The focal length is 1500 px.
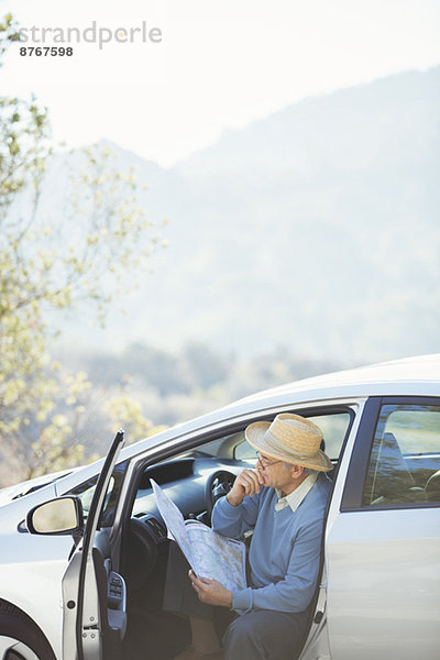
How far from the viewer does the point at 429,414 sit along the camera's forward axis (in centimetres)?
516

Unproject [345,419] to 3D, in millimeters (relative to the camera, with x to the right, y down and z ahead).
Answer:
(587, 418, 7016)

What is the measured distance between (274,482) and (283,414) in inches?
12.4

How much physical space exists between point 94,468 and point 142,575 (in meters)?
0.59

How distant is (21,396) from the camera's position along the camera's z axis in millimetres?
18703

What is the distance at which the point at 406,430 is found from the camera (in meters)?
5.34

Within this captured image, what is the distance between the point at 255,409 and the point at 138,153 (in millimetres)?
17055

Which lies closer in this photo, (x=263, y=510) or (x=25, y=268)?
(x=263, y=510)

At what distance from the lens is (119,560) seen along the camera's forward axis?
18.4ft

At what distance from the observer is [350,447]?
5.28 metres

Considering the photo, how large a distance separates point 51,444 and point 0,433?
2.51 feet

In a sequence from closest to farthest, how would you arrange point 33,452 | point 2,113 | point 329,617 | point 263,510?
1. point 329,617
2. point 263,510
3. point 2,113
4. point 33,452

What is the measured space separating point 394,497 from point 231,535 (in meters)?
1.43

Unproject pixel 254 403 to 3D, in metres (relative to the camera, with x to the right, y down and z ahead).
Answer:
(0.13, 0.27, 5.62)

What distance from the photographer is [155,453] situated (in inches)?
220

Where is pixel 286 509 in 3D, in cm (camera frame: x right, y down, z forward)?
(26, 70, 582)

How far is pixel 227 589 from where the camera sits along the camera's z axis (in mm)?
5590

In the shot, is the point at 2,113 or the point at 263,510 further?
the point at 2,113

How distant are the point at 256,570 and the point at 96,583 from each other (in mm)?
1093

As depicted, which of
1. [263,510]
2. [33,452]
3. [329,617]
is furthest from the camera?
[33,452]

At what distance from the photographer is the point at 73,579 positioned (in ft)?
16.1

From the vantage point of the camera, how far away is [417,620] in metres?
4.82

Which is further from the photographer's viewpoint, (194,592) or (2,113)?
(2,113)
